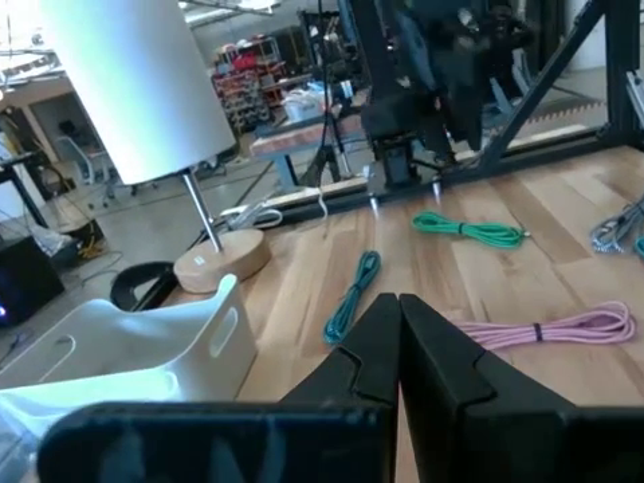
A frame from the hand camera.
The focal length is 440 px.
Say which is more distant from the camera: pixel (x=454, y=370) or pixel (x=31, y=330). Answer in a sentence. Out of pixel (x=454, y=370) and pixel (x=31, y=330), the one further from the camera is pixel (x=31, y=330).
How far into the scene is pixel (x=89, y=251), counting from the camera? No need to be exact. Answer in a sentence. The camera sees pixel (x=89, y=251) at a depth of 428 cm.
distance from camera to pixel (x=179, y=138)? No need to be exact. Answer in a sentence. Looking through the camera, pixel (x=179, y=138) is about 55 cm away.
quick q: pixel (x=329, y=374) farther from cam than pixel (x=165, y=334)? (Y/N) N.
